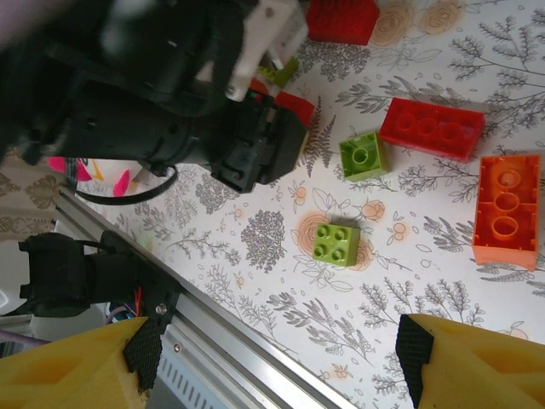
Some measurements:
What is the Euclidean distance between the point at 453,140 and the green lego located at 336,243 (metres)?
0.113 meters
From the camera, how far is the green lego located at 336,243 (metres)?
0.270 meters
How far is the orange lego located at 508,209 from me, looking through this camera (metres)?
0.198 meters
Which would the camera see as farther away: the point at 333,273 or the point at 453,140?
the point at 333,273
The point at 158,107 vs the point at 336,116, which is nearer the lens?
the point at 158,107
